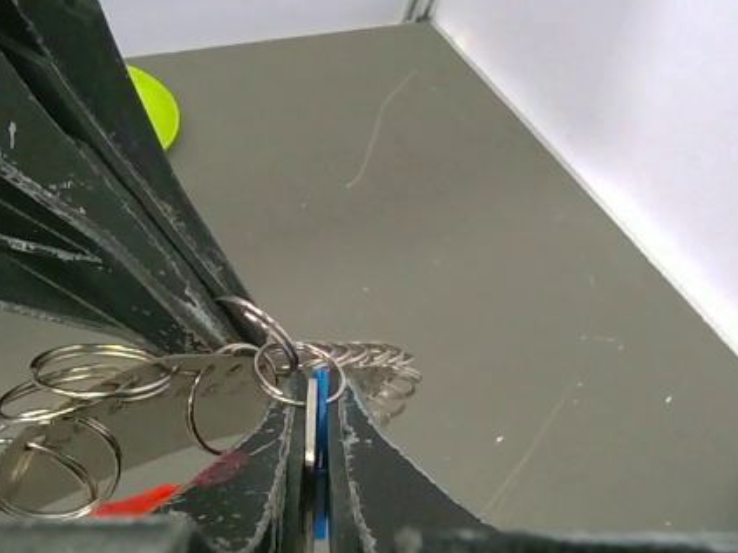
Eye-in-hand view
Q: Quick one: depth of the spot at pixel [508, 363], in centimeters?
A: I'd say 60.1 centimeters.
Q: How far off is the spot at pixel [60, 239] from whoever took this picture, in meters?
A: 0.132 meters or so.
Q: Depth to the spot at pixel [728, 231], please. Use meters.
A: Somewhere near 0.700 meters.
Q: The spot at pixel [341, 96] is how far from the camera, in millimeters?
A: Looks like 766 millimeters.
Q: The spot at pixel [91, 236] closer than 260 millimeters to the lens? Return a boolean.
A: true
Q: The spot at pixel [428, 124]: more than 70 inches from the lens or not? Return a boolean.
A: false
